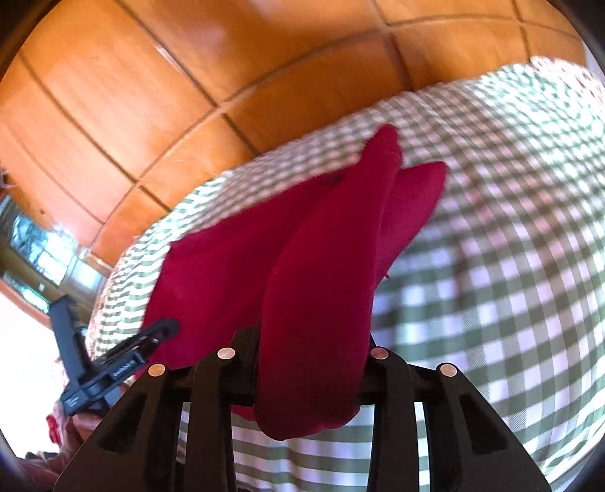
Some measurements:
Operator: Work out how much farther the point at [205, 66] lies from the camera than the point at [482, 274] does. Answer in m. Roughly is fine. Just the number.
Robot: 0.16
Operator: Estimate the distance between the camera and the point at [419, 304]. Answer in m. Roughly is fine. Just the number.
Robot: 0.18
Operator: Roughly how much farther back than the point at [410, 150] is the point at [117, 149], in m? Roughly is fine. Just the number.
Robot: 0.18
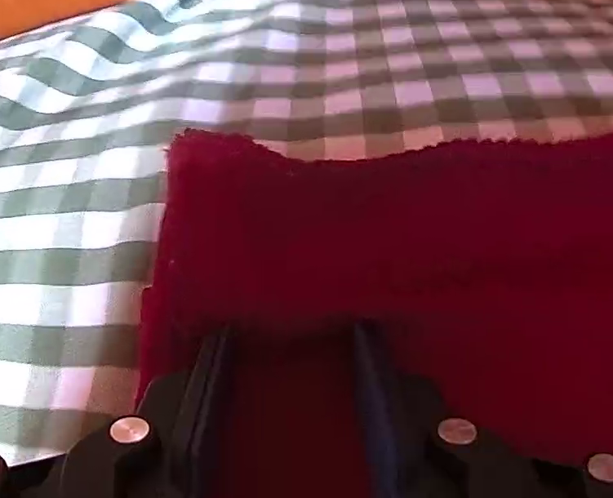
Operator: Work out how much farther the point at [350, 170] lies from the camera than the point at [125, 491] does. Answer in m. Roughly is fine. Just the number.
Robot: 0.09
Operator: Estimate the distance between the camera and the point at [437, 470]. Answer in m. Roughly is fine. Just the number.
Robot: 0.07
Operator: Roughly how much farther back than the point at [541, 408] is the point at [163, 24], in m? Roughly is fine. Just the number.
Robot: 0.16
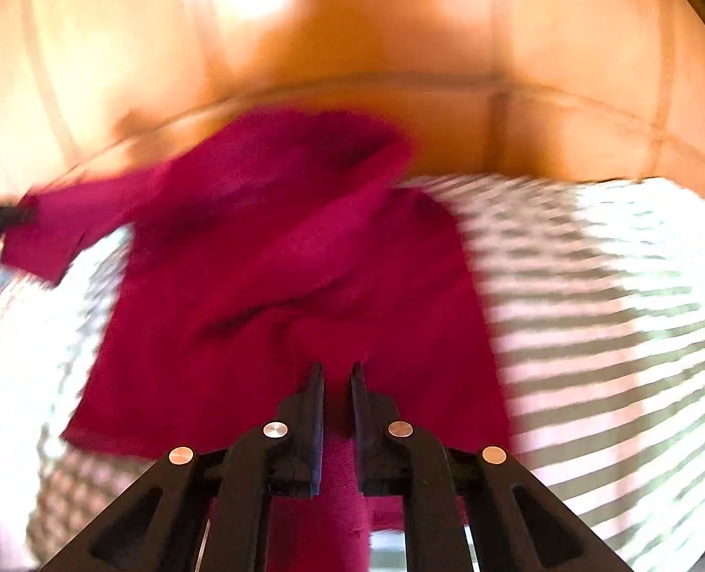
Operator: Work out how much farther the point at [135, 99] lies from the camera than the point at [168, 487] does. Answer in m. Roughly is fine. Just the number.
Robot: 0.30
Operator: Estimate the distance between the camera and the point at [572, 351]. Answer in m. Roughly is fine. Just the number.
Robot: 0.20
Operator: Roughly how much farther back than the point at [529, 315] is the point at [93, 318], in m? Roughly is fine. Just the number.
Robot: 0.05
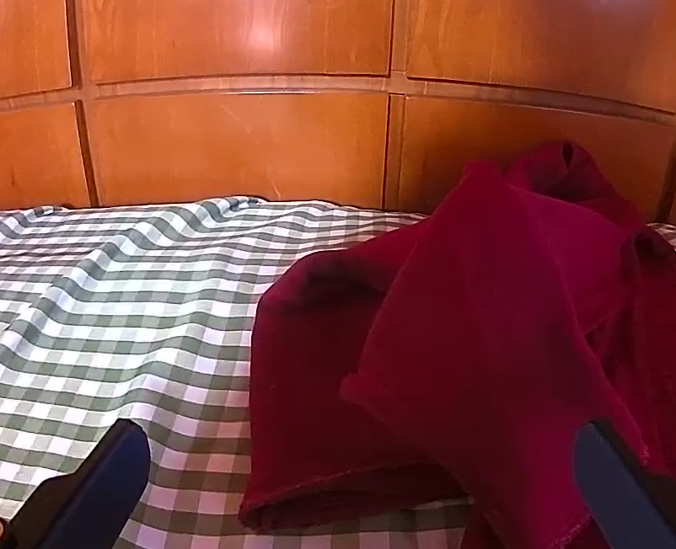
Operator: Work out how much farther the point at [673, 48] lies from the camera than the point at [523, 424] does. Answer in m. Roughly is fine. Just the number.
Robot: 0.32
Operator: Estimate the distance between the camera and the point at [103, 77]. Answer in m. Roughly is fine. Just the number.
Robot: 0.57
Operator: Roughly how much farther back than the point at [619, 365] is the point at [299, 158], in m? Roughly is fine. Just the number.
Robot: 0.30
